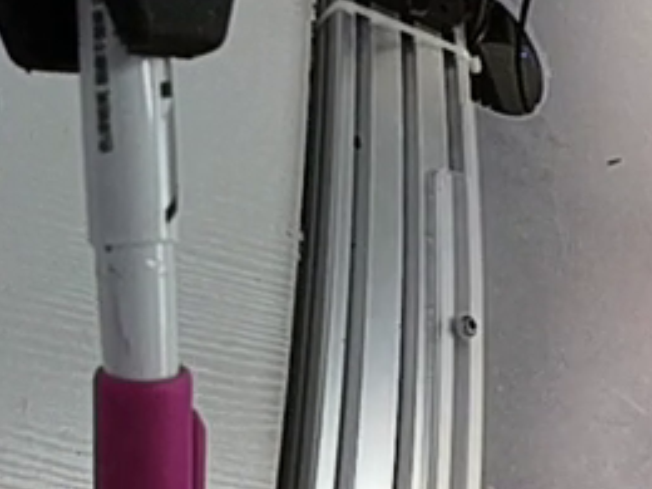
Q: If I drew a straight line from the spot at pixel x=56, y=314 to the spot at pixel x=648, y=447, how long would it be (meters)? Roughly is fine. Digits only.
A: 0.34
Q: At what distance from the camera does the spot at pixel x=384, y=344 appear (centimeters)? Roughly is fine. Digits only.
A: 39
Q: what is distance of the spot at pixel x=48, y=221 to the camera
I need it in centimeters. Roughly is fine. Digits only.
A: 33
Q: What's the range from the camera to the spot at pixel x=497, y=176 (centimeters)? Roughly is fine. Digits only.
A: 47
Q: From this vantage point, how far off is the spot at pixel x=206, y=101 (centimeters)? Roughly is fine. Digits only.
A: 40
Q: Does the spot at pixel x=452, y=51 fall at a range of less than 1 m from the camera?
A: Yes
